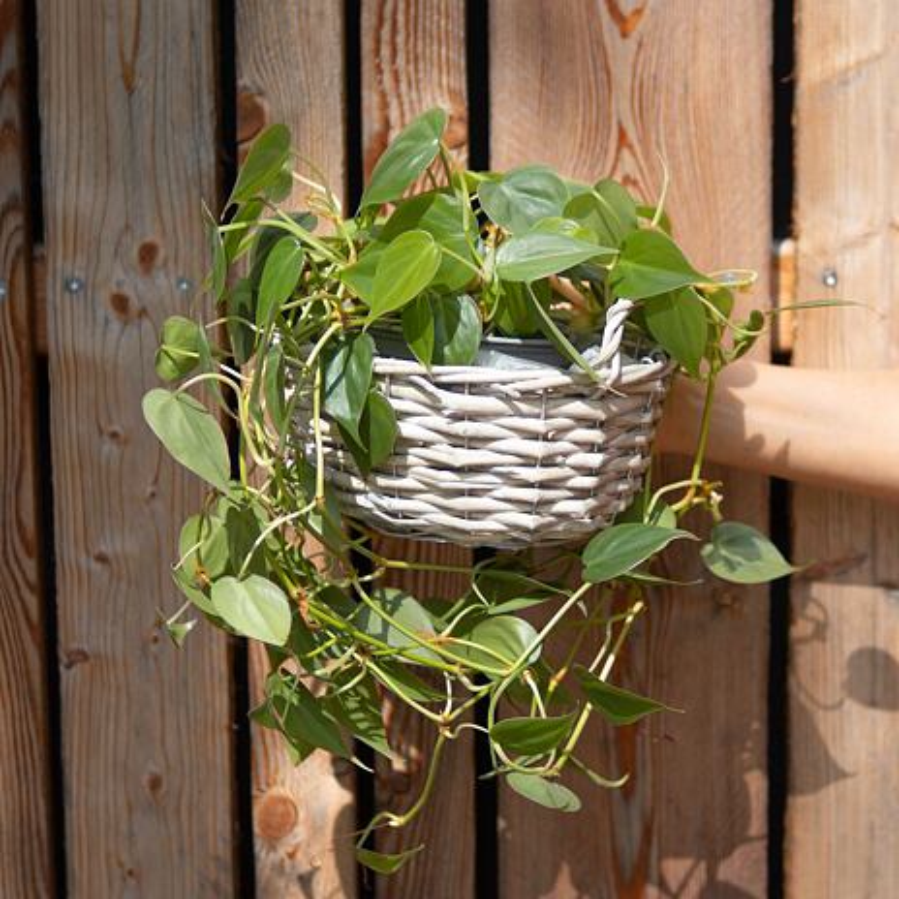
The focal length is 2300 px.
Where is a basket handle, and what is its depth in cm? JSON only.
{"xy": [613, 338], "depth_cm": 143.6}
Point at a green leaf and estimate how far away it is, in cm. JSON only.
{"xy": [541, 254], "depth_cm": 142.7}
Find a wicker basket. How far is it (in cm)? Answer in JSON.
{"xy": [504, 448], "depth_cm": 145.0}
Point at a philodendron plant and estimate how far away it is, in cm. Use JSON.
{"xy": [440, 312], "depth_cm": 145.8}
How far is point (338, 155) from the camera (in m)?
1.751
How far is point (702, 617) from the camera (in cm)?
177.0
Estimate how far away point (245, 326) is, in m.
1.549
